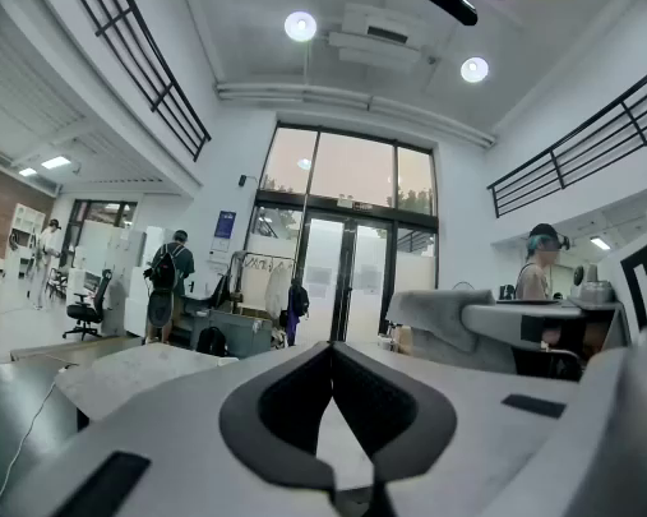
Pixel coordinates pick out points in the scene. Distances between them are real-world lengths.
pixel (397, 183)–pixel (461, 271) distance: 2.2 meters
pixel (258, 169) z-depth: 3.2 meters
pixel (398, 106) distance from pixel (442, 267): 3.4 meters
pixel (352, 134) → pixel (343, 97) length: 0.8 meters
farther-by pixel (352, 134) vs pixel (398, 106): 0.6 meters
pixel (442, 267) z-depth: 3.4 meters
viewer distance to pixel (343, 97): 3.2 meters
larger camera distance pixel (397, 183) or pixel (461, 271): Pixel (397, 183)
